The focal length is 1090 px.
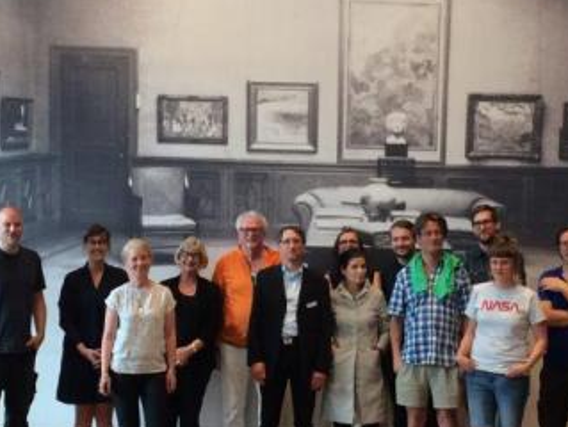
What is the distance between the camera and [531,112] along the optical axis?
23.8 feet

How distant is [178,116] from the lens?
23.8 feet

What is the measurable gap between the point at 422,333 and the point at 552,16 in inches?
99.4

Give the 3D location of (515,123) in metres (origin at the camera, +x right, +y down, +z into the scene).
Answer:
(1.54, -0.60, 7.27)

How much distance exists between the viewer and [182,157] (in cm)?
728

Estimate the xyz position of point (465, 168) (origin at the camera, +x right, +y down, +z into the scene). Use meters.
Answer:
(1.21, -0.30, 7.28)

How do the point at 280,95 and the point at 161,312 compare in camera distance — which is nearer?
the point at 161,312

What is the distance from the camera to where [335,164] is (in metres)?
7.34

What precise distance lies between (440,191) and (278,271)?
1.56 meters

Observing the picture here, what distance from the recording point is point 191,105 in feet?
23.7

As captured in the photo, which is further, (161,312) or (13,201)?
(13,201)

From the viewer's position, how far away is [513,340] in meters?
5.78

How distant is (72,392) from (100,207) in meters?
1.40

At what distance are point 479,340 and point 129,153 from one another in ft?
8.98

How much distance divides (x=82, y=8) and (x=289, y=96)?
148cm

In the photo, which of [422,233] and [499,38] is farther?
[499,38]

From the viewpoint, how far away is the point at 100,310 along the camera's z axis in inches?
251

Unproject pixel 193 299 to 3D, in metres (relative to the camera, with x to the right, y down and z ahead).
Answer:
(-0.53, 0.50, 6.38)

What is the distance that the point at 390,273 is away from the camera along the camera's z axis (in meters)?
6.68

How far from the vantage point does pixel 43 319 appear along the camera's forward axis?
6304 millimetres

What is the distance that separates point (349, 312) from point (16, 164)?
8.16 ft
